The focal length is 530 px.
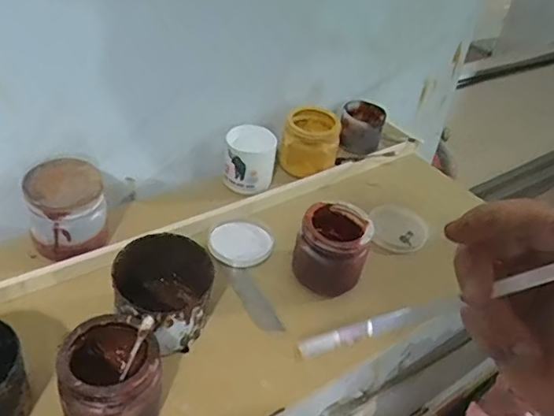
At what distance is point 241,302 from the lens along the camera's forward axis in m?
0.400

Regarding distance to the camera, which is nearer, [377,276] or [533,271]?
[533,271]

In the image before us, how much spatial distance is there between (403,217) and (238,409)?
239 mm

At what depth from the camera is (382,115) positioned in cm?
57.1

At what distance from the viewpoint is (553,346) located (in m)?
0.264

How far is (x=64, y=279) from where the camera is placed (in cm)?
38.6

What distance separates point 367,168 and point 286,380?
0.260 m

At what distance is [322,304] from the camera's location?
405mm

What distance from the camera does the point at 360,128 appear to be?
54.9 cm

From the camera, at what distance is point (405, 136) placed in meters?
0.587

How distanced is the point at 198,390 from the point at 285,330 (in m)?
0.077

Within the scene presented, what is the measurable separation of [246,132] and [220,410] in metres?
0.248

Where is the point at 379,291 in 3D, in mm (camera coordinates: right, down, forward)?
(85, 69, 433)

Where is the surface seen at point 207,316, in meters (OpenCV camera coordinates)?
(-0.051, 0.079, 0.385)

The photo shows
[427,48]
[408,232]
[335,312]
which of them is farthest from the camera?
[427,48]

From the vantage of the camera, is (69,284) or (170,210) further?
(170,210)

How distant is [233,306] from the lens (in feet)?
1.300

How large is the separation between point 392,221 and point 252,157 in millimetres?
140

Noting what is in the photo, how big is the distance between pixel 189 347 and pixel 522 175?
8.065ft

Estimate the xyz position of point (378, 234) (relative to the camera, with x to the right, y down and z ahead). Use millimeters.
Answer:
(90, 23, 466)

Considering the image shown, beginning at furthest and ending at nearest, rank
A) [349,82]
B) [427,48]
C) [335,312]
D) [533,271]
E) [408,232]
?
[349,82] > [427,48] > [408,232] > [335,312] > [533,271]

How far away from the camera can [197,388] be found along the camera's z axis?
0.343 m
